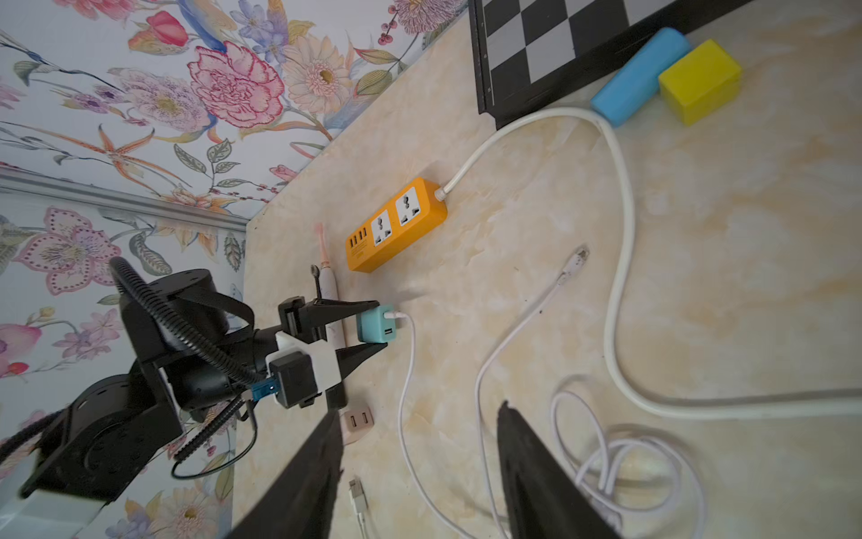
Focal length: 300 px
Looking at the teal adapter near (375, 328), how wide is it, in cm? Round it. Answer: 5
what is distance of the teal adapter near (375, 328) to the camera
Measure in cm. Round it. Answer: 34
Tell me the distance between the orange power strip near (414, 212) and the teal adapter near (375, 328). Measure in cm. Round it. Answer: 13
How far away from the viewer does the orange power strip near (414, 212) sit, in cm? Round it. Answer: 35
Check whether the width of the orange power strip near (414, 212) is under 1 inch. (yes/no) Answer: no
